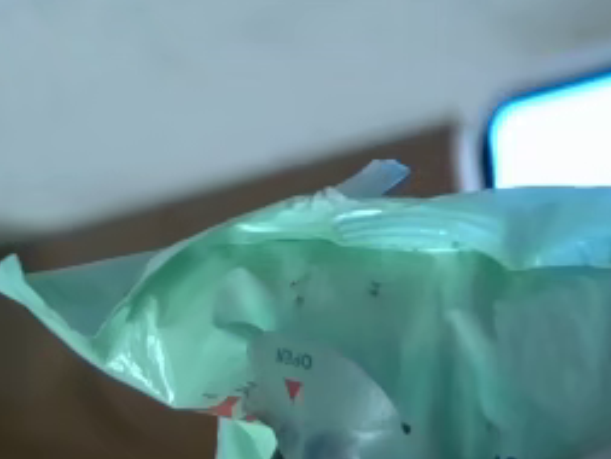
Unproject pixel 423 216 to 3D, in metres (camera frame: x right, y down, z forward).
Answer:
(0.013, -0.001, 0.087)

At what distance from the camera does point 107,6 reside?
12.60 inches

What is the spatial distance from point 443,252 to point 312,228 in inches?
0.63

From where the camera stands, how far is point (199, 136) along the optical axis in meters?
0.399

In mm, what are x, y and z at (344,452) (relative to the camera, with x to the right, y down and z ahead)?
(4, 21, 74)

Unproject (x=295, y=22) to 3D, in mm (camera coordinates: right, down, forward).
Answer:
(-3, -82, 312)

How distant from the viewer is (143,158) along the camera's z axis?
1.391 feet

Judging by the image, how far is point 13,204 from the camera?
49.5 cm

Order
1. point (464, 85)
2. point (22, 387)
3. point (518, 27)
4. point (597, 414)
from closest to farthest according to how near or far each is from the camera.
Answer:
1. point (597, 414)
2. point (518, 27)
3. point (464, 85)
4. point (22, 387)

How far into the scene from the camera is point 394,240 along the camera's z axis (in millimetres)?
88

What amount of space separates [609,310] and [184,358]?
4.9cm

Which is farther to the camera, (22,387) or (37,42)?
(22,387)

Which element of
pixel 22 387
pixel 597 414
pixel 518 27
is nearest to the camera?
pixel 597 414

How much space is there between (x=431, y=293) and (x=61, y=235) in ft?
1.488

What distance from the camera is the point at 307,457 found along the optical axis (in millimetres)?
75

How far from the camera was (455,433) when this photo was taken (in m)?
0.075

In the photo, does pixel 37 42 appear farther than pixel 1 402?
No

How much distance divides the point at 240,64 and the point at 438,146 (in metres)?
0.094

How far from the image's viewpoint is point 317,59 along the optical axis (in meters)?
0.330

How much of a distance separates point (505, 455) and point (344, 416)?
1.6 cm

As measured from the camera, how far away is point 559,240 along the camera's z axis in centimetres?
8.3

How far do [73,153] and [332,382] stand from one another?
37.7 centimetres

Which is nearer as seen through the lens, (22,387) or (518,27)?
(518,27)
